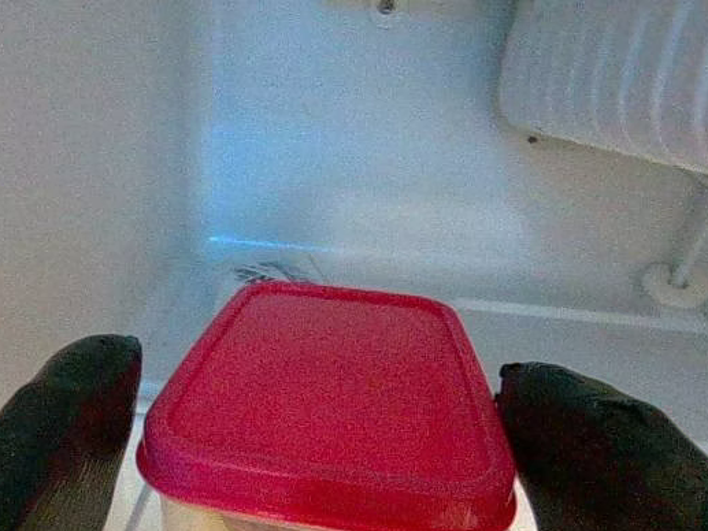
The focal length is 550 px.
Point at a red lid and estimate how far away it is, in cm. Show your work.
Location: (326, 398)
Endpoints: (166, 387), (501, 430)
Size in pixels = √((501 - 166)² + (430 - 387)²) = 338 px
True size ≈ 5.8 cm
Distance from the camera = focal length × true size / size in pixels = 550 × 5.8 / 338 = 9.4 cm
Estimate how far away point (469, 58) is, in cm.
25.1
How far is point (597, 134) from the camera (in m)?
0.191
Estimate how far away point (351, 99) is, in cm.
26.5
